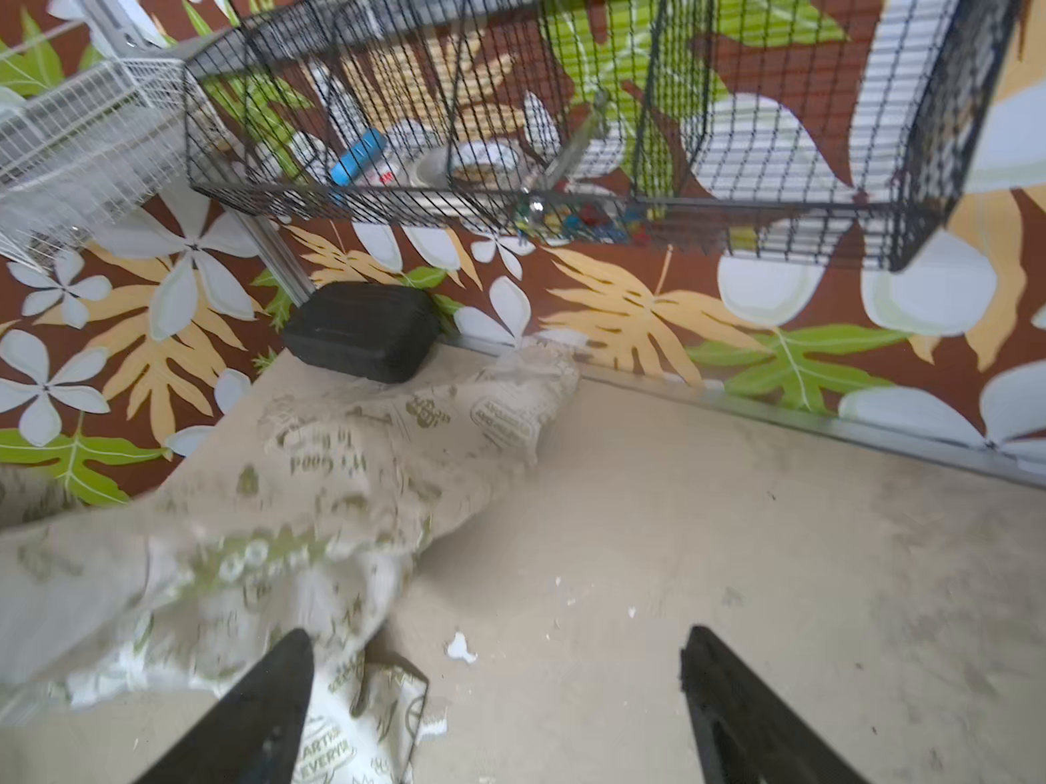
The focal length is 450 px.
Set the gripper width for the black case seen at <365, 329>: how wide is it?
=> Just about 14.6 cm.
